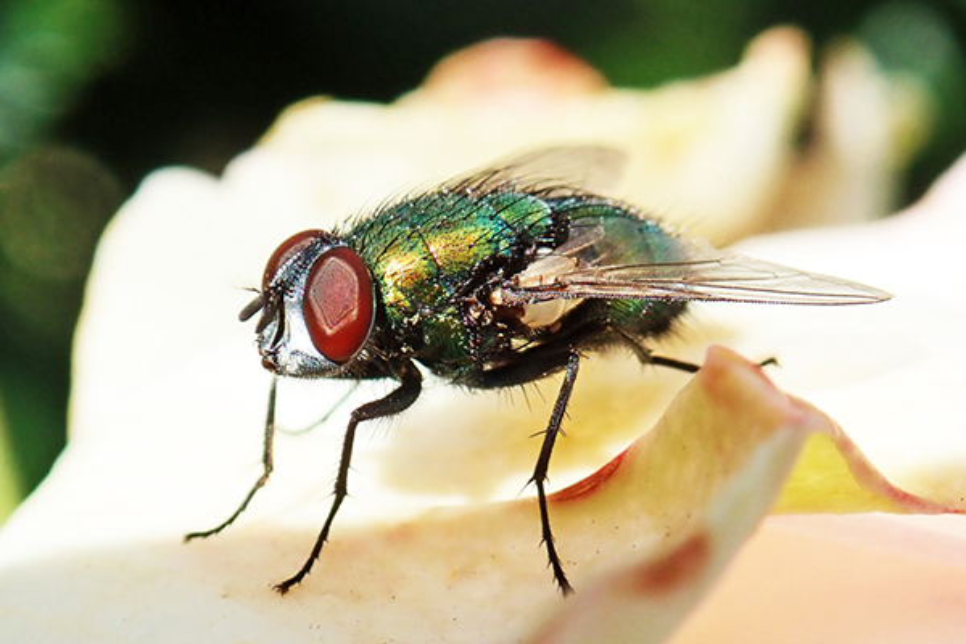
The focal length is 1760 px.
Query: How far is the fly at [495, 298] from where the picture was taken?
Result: 3.2 centimetres
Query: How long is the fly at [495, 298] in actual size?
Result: 1.1 centimetres
